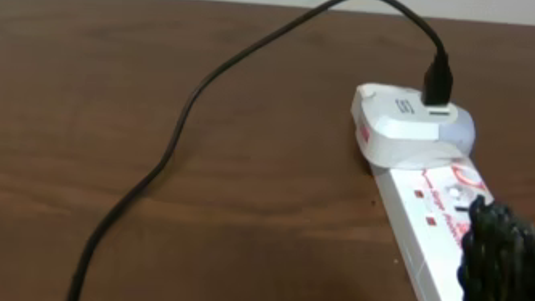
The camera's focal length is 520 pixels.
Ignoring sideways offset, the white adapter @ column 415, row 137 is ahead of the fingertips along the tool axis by 8.1 in.
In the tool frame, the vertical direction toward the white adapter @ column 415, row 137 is down.
